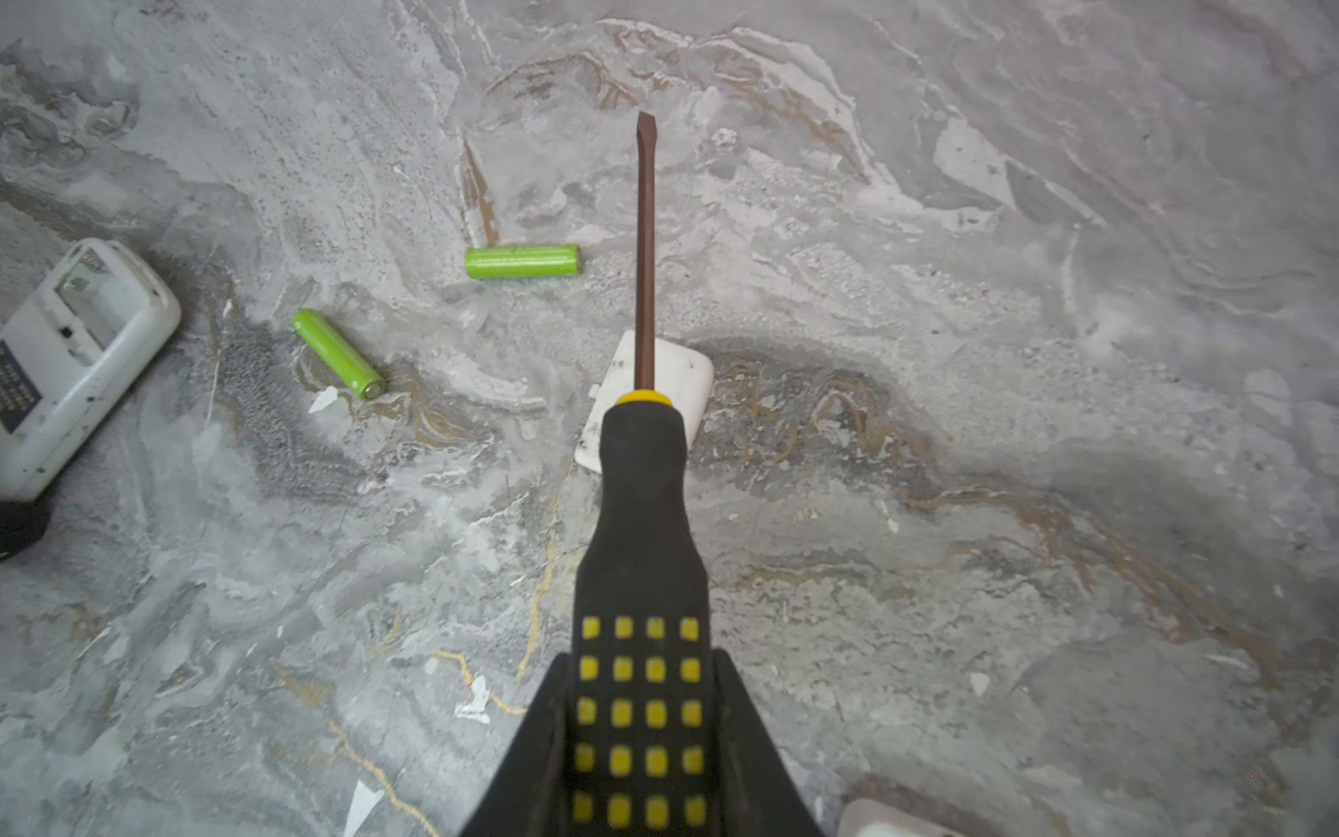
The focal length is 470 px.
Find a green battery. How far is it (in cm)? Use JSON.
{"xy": [314, 326], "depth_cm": 17.6}
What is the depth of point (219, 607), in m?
0.170
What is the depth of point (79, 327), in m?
0.191
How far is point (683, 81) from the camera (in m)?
0.188
